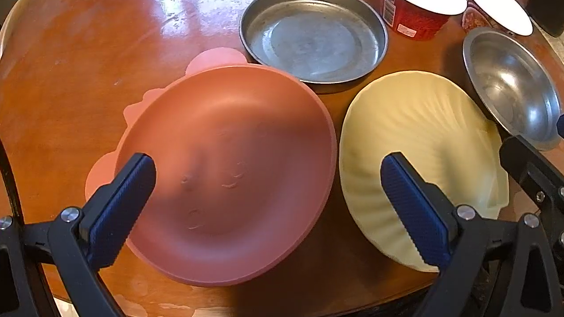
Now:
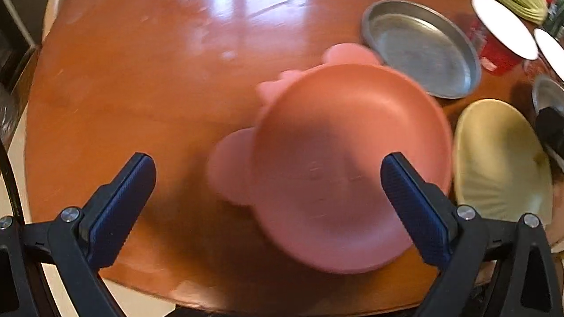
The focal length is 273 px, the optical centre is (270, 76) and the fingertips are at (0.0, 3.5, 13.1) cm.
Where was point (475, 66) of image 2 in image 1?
[384, 37]
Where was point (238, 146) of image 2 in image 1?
[107, 170]
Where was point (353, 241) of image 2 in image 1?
[233, 249]
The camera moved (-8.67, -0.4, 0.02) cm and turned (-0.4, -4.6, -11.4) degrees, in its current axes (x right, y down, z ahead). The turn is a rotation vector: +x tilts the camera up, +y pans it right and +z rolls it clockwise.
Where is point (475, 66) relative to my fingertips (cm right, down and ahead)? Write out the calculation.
Same point in image 1: (384, 37)
Lens distortion: too large to triangulate
Depth by eye ≈ 22.9 cm
Right of the camera ≈ 21.7 cm
Down from the camera ≈ -1.0 cm
From the fingertips = (right, down, depth) - fingertips = (21.7, -1.0, 22.9) - (0.0, 3.5, 13.1) = (21.7, -4.5, 9.8) cm
Between the fingers? no
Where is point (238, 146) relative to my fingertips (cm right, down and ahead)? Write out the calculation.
Same point in image 1: (107, 170)
Lens distortion: too large to triangulate
Depth by eye ≈ 15.8 cm
Right of the camera ≈ -1.9 cm
Down from the camera ≈ 4.2 cm
From the fingertips = (right, down, depth) - fingertips = (-1.9, 4.2, 15.8) - (0.0, 3.5, 13.1) = (-1.9, 0.7, 2.7) cm
Between the fingers? no
